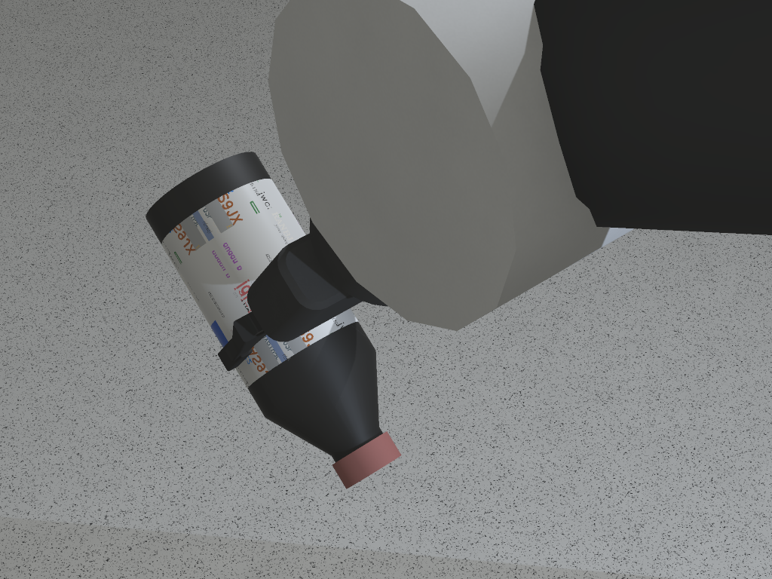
**Between the bottle seen at (302, 372) and the spot at (270, 122), which is nearer the lens?**
Closer: the bottle seen at (302, 372)

**Would you say the spot at (652, 301) is behind the spot at (353, 450), depth-wise, from the camera's view? True or false?**
true

**Need the farther of the spot at (614, 428) and the spot at (371, 435) from the camera.**
The spot at (614, 428), by depth.

